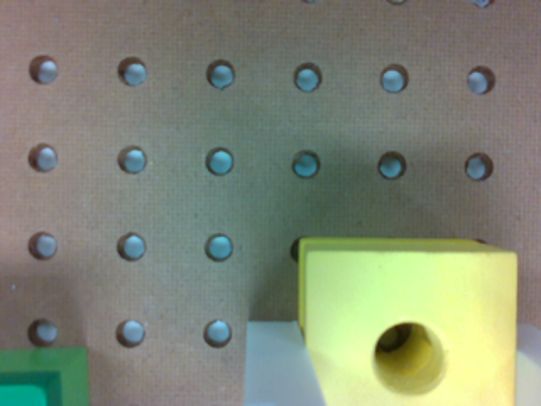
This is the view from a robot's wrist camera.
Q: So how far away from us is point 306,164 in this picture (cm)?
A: 15.2 centimeters
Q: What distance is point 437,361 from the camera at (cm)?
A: 12.4 centimeters
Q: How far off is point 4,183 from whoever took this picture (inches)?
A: 5.8 inches
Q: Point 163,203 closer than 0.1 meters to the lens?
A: no
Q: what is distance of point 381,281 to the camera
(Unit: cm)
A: 11.8 centimeters
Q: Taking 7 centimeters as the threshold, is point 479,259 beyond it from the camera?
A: yes
